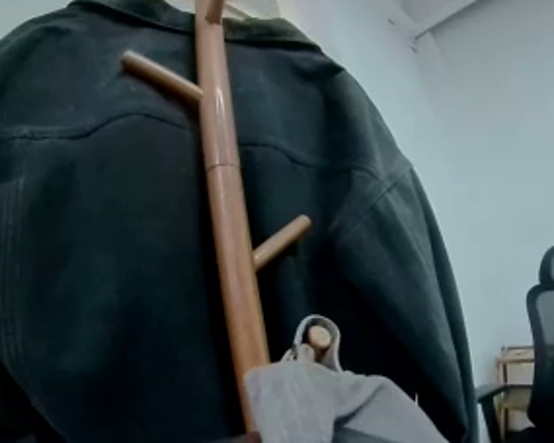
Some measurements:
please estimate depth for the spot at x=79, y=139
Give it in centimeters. 22.7 cm
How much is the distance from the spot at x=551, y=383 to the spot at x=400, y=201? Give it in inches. 44.9 in
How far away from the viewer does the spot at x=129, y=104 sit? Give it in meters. 0.257 m
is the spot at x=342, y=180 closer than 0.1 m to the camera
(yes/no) no
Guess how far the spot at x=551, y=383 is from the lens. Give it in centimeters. 71.8 cm
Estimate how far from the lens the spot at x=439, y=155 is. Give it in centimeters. 142.2 cm
